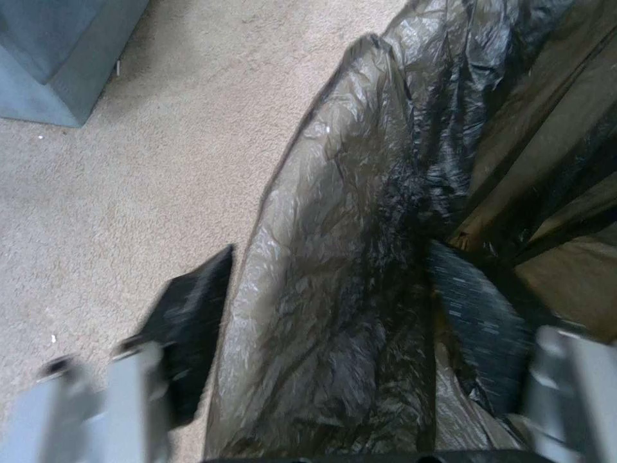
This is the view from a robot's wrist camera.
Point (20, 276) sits 37.5 cm from the camera.
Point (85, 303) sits 35.8 cm from the camera.
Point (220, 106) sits 45.3 cm from the camera.
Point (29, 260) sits 38.3 cm from the camera.
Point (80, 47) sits 41.8 cm from the camera.
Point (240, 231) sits 38.0 cm from the camera.
